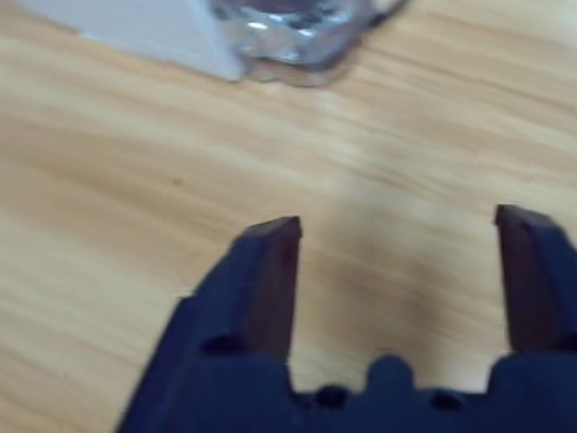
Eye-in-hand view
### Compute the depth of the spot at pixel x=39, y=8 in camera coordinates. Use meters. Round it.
0.37 m

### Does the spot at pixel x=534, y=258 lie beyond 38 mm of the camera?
yes

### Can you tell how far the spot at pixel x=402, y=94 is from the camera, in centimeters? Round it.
30 cm

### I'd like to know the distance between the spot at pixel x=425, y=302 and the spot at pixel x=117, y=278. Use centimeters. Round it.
18 cm

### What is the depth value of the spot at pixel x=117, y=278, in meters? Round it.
0.31 m

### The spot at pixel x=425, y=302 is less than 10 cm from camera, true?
no

